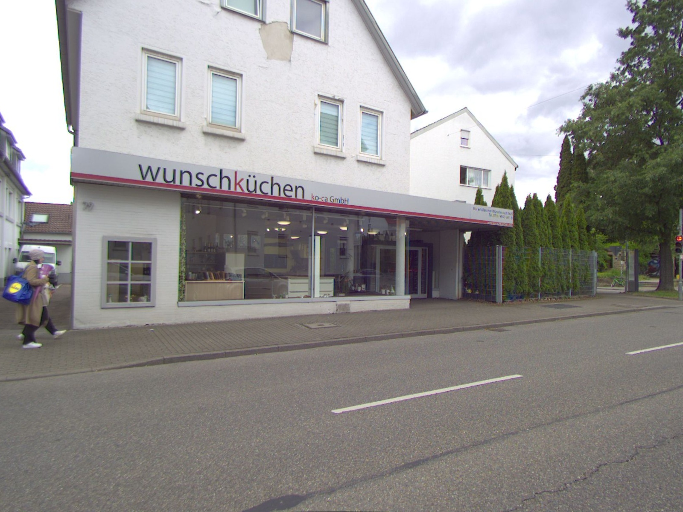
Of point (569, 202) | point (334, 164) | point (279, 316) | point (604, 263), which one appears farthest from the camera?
point (604, 263)

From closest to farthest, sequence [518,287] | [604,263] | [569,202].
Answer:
[518,287] → [569,202] → [604,263]

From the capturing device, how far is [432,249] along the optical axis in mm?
18839

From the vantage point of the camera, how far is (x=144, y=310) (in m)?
9.43

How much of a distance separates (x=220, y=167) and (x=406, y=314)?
239 inches

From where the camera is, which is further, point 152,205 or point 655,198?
point 655,198

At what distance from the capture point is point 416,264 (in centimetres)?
1799

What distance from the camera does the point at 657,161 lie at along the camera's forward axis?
1969cm

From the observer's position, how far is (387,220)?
620 inches

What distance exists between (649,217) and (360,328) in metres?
22.8

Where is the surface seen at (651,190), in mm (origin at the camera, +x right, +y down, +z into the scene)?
(16674, -3402, 22559)

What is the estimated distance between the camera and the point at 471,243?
1733 cm

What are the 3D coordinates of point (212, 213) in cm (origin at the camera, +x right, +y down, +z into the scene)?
(-463, -147, 1513)

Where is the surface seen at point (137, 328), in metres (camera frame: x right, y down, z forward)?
(-4.21, 1.45, 8.70)

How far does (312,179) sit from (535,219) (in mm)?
10971

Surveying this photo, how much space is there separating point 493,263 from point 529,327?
19.5 feet

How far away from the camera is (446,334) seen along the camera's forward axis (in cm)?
935

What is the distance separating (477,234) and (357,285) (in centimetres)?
557

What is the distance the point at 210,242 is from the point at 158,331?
5.85 metres

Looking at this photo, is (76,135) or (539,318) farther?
(539,318)

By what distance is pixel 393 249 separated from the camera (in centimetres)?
1358

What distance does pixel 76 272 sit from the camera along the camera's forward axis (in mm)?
8763

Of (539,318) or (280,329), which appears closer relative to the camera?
(280,329)
